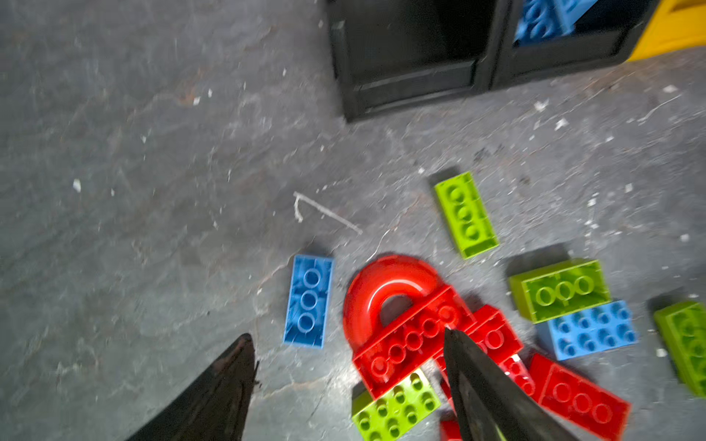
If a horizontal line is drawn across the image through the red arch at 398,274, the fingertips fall below it.
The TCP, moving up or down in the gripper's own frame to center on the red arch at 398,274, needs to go 5.0 cm down.
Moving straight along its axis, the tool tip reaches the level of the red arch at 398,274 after 9.9 cm.
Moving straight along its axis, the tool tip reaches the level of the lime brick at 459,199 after 13.5 cm.
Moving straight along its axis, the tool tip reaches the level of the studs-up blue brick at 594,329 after 7.1 cm.
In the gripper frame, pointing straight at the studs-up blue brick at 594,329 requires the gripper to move down.
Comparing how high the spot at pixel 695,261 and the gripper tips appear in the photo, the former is higher.
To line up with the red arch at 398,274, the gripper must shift right.
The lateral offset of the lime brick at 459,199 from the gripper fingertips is 9.6 cm right.
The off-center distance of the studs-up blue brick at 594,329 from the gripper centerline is 19.4 cm right.
